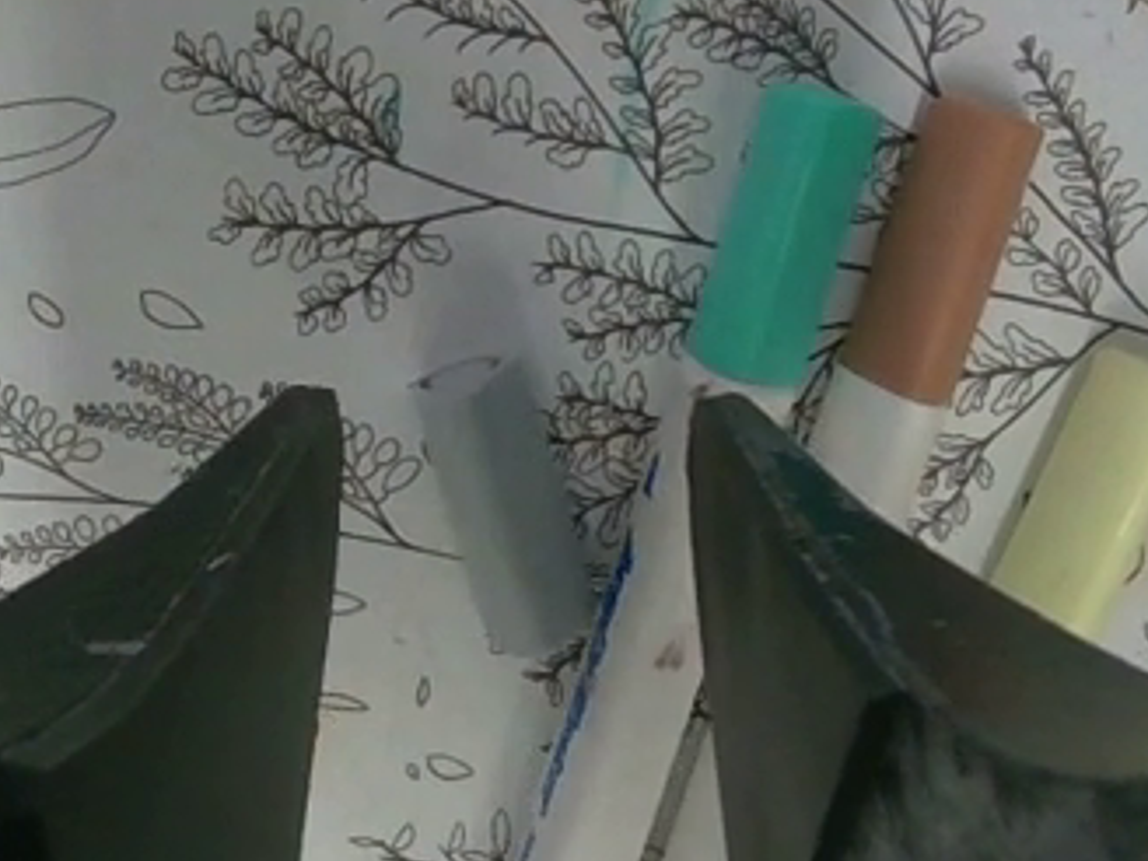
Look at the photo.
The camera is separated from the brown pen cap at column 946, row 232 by fifteen centimetres.
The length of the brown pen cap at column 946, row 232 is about three centimetres.
